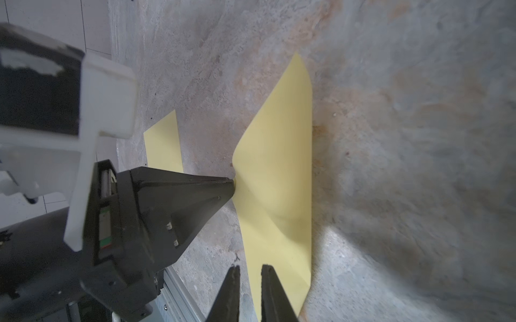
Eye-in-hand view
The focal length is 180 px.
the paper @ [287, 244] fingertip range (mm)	53
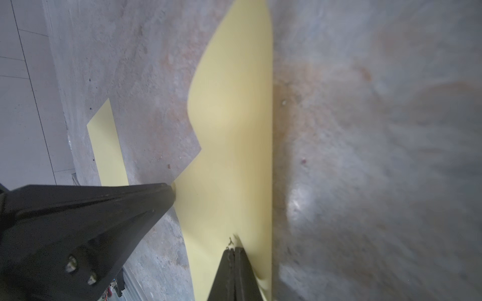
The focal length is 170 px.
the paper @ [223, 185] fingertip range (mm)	37
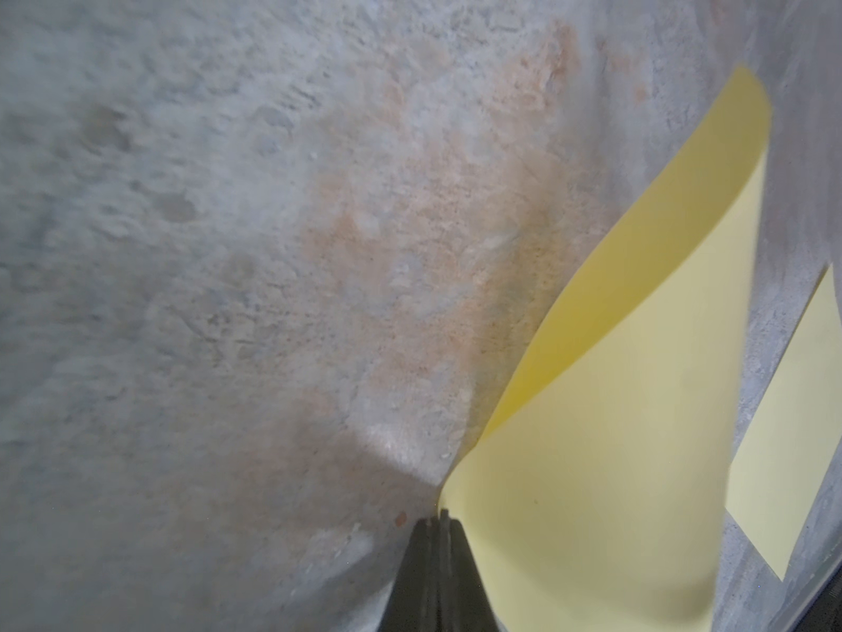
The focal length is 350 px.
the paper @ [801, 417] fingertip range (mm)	243
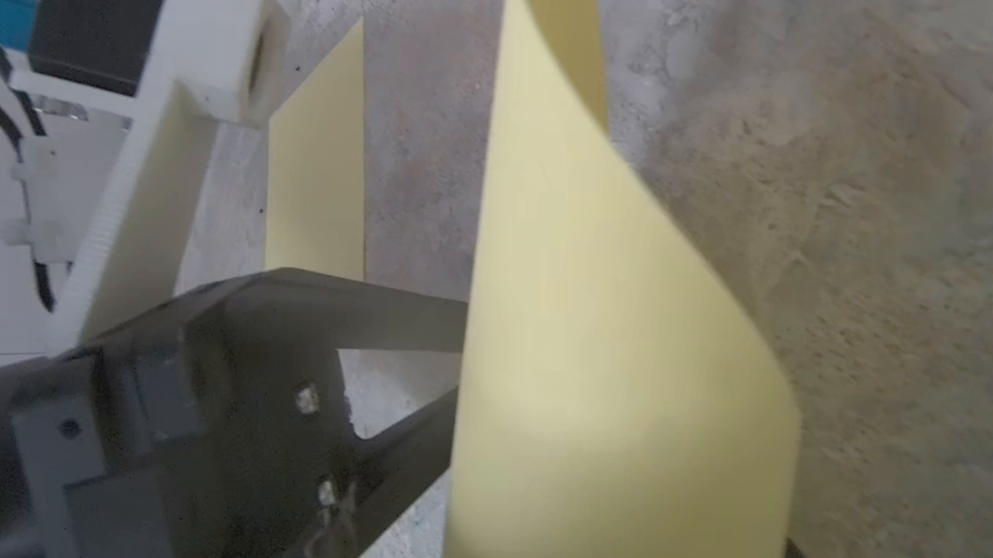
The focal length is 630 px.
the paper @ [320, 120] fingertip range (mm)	294
